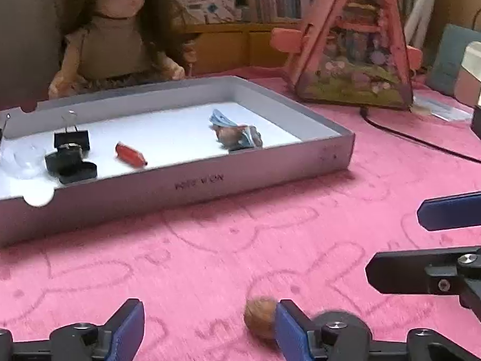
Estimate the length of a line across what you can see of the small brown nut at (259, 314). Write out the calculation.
Physical size ≈ 1.9 cm
Edges: (258, 337), (261, 297)
Apparent size = √((261 - 258)² + (337 - 297)²) = 40 px
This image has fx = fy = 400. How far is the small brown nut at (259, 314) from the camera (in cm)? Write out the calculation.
Depth = focal length × physical size / apparent size = 400 × 1.9 / 40 = 19.0 cm
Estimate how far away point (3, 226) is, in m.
0.23
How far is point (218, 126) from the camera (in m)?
0.42
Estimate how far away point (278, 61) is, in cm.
66.7
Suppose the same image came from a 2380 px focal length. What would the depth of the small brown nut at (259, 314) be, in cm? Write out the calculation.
Depth = focal length × physical size / apparent size = 2380 × 1.9 / 40 = 113.0 cm
